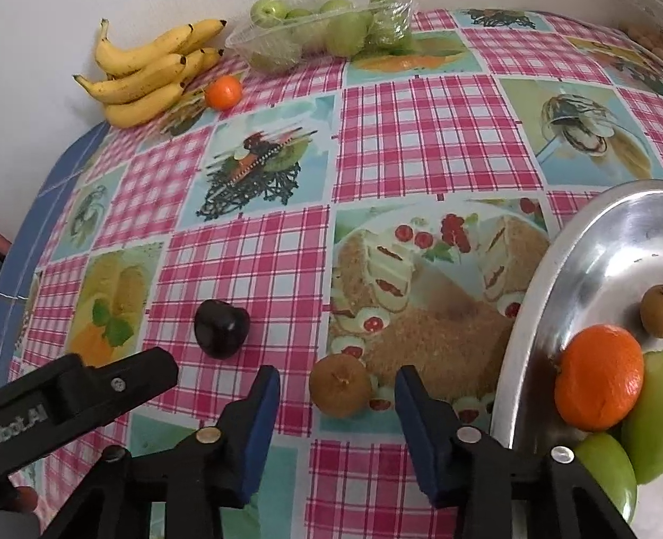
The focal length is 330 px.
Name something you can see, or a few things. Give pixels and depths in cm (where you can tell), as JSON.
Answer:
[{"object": "metal plate", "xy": [617, 244]}, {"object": "small brown fruit", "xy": [340, 386], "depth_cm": 11.5}]

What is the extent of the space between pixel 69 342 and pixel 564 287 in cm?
34.4

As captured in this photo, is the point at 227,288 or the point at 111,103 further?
the point at 111,103

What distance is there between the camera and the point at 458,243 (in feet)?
0.498

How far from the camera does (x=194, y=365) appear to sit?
0.537 ft

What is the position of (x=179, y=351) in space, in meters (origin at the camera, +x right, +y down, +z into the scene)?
(-0.089, 0.047, 0.171)

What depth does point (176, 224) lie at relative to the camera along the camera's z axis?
22.5cm

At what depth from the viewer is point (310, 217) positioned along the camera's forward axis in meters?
0.185

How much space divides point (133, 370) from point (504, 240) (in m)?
0.173

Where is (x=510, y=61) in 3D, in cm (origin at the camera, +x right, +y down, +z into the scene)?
(15.4, -18.5, 20.9)

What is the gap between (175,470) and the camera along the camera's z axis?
58 millimetres

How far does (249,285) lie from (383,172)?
10.1 centimetres

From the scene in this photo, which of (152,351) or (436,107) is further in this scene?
(436,107)

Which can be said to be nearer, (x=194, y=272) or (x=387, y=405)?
(x=387, y=405)

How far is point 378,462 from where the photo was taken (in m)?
0.117

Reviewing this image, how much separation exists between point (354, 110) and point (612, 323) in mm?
215

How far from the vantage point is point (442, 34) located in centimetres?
26.1

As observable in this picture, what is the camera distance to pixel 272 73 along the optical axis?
28.8 centimetres
